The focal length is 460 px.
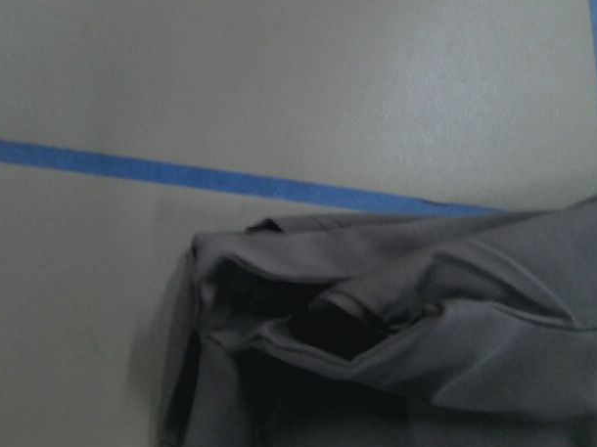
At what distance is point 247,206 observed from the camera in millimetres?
200

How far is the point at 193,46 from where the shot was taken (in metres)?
0.218

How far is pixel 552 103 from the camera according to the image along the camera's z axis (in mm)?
232

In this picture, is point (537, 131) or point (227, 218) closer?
point (227, 218)

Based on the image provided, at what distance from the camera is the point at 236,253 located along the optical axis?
0.597 feet

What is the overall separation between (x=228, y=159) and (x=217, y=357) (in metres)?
0.086

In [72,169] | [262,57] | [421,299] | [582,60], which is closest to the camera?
[421,299]

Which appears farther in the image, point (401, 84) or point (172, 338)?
point (401, 84)

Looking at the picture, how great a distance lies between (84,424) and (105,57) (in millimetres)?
158

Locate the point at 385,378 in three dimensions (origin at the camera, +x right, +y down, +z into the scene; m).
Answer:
(0.031, 0.056, 0.163)

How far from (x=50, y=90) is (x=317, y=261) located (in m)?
0.141

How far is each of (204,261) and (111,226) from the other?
0.044 meters

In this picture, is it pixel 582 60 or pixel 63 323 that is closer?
pixel 63 323

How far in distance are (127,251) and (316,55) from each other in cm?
12.8

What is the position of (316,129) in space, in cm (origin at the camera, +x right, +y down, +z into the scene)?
(0.8, -4.4, 21.3)

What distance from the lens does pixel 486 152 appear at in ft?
0.722

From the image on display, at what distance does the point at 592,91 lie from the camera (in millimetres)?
237

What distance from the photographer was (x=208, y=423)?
17.0 cm

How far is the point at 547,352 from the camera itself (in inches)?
6.99

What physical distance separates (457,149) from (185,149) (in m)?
0.128

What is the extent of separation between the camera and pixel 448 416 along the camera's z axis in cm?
18.1

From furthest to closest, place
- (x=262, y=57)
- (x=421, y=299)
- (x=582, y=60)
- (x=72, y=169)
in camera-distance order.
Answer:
(x=582, y=60), (x=262, y=57), (x=72, y=169), (x=421, y=299)

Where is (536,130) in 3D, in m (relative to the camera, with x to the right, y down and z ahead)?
(0.119, -0.047, 0.227)
